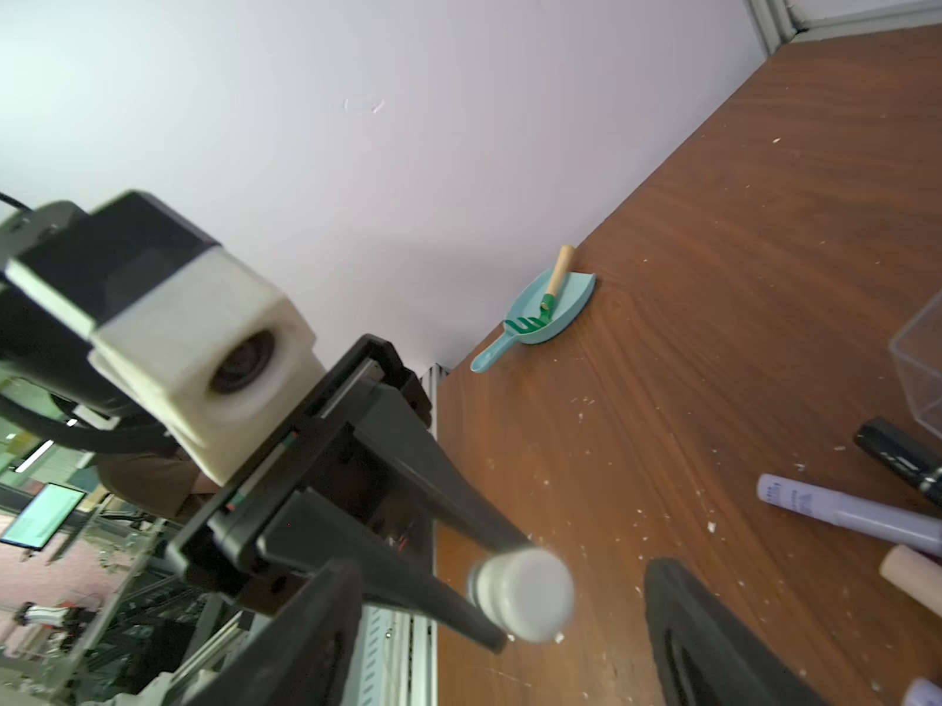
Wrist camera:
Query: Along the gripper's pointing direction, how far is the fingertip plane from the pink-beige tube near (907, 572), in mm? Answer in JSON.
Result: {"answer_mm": 65}
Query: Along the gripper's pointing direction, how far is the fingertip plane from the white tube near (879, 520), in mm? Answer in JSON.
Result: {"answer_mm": 89}
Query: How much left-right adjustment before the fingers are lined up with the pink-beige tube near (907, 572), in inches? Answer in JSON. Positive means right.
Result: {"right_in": 8.1}
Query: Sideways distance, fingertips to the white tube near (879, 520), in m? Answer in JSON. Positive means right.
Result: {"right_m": 0.209}
